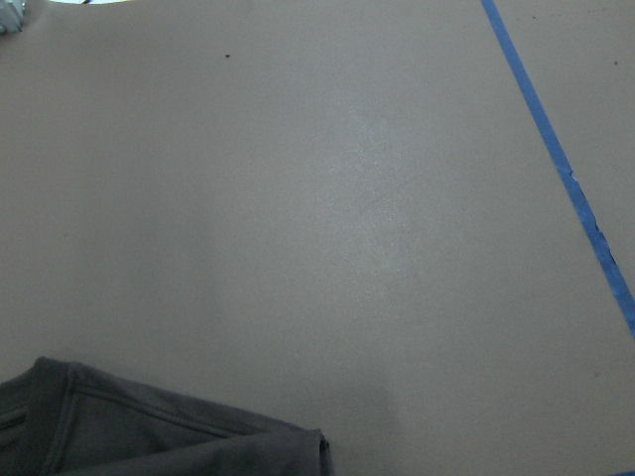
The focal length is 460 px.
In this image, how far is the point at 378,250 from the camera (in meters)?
0.28

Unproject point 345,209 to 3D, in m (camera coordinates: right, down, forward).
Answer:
(0.017, -0.017, 0.295)

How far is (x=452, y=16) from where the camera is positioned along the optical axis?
0.37 m

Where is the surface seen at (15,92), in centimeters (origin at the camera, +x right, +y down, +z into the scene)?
(-22.5, -10.7, 33.9)

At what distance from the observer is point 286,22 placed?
37.2 cm

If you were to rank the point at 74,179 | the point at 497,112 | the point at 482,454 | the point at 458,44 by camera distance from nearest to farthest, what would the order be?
the point at 482,454 < the point at 74,179 < the point at 497,112 < the point at 458,44

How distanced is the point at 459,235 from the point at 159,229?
18.9cm

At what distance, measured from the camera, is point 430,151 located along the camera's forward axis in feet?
1.03

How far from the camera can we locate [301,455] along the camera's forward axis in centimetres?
23.1

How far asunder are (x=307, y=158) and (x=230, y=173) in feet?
0.17

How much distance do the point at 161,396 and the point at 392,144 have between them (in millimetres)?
214

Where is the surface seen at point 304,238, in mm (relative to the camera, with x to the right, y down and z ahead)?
(-9, 1, 287)

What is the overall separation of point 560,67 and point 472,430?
27.5 cm

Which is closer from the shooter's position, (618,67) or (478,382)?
(478,382)

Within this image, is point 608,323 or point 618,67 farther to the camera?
point 618,67

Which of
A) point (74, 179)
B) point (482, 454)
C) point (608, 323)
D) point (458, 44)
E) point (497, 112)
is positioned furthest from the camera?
point (458, 44)

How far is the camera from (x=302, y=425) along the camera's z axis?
0.24 meters

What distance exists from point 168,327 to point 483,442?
0.18 meters

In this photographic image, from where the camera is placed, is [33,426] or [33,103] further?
[33,103]

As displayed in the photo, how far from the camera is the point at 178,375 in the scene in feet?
0.82

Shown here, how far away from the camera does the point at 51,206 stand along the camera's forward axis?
0.976 feet

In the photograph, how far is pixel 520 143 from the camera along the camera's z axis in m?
0.32

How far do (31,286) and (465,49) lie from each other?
0.35 meters
